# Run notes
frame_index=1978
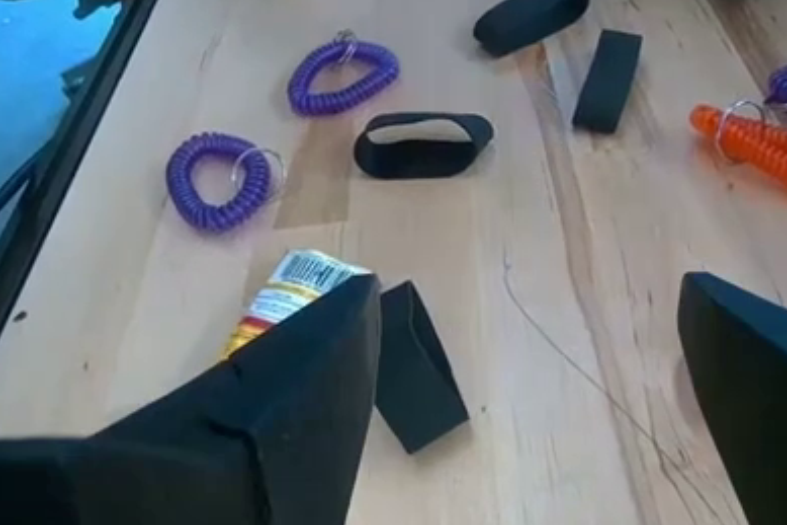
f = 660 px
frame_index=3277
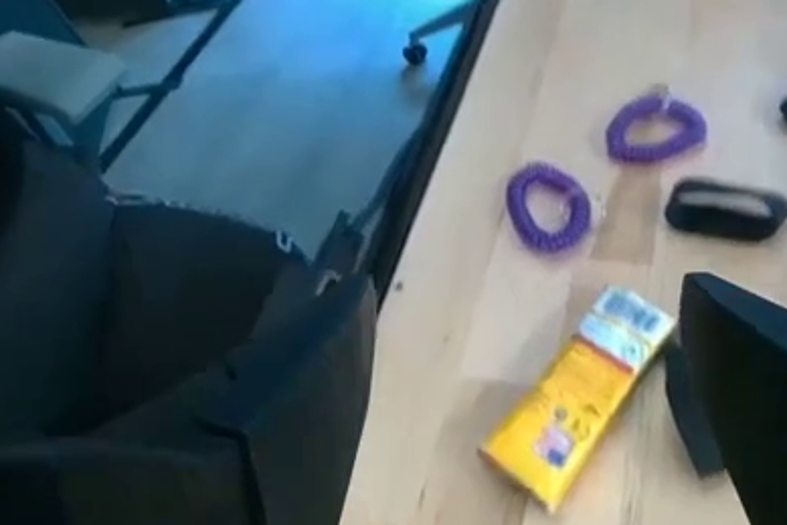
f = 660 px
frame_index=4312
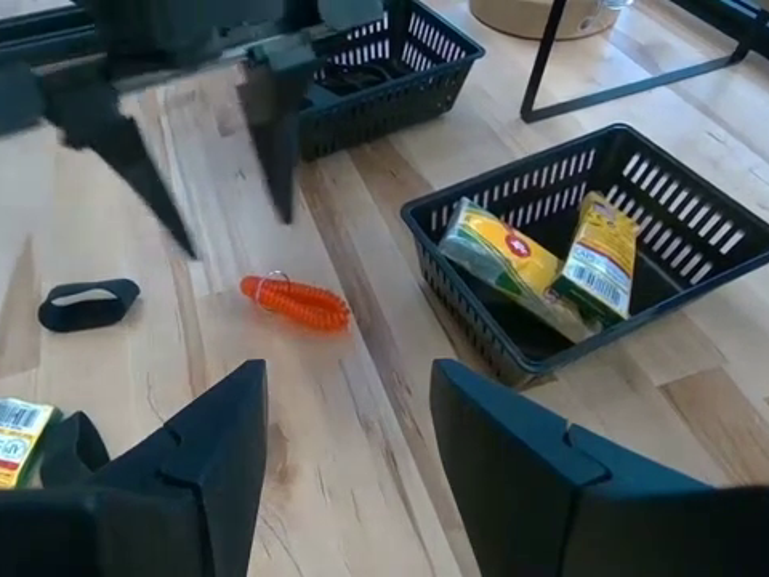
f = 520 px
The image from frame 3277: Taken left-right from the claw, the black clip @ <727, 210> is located 4.3 inches to the right.
